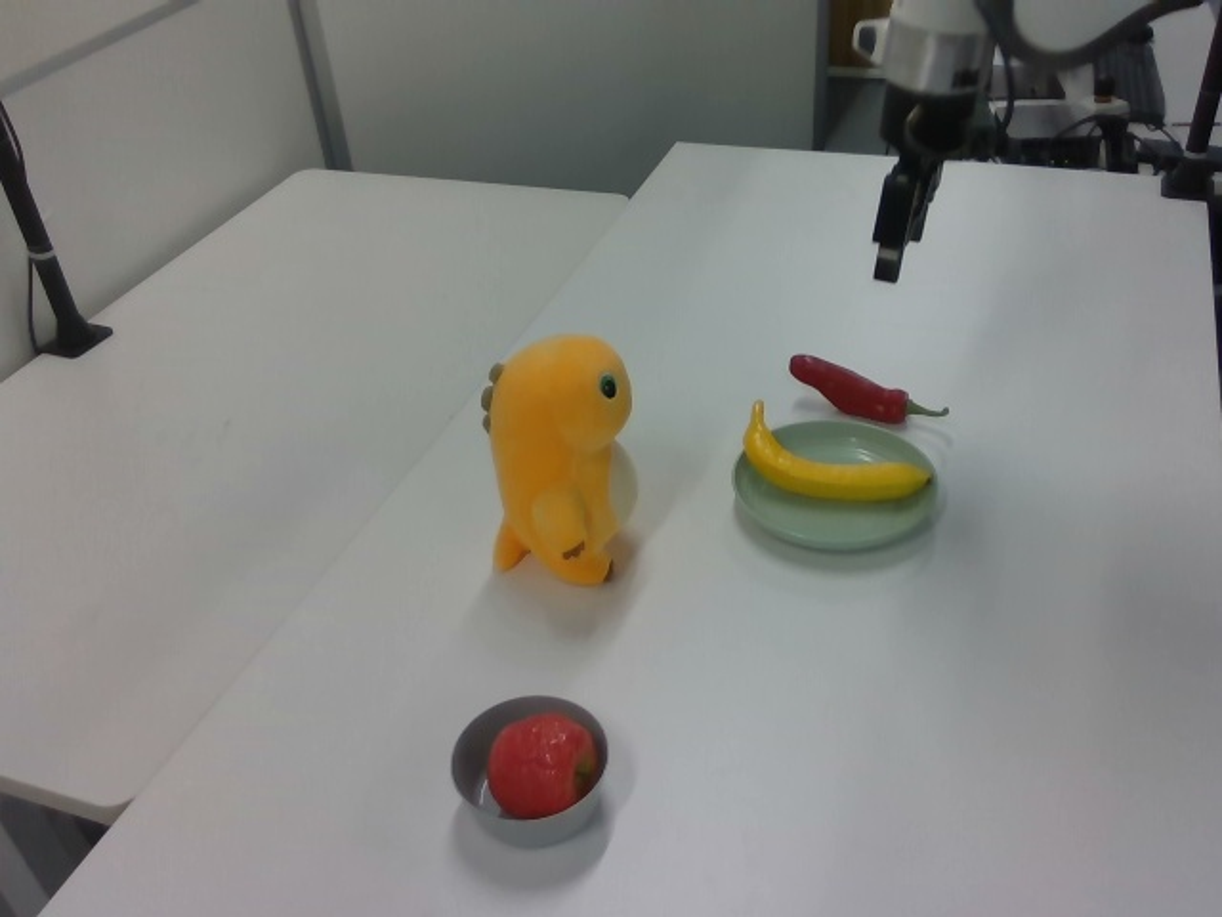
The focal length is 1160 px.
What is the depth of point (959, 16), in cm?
90.5
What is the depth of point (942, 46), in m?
0.92
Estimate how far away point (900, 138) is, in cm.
97.9
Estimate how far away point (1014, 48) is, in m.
0.83
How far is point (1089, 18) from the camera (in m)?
0.79
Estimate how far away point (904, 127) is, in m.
0.97
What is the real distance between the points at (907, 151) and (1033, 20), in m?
0.19
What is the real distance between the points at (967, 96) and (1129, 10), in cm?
19.2
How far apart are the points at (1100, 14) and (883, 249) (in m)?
0.27
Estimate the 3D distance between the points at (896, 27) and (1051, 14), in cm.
16.3
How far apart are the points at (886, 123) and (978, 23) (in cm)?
10.8
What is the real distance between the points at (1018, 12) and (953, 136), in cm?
17.0
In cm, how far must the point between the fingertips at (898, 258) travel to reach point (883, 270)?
5.7
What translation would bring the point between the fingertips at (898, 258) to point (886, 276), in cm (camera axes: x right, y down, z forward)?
-2.2, 2.3, -4.8
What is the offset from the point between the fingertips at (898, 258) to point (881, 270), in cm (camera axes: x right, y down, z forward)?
-2.7, 1.8, -4.9
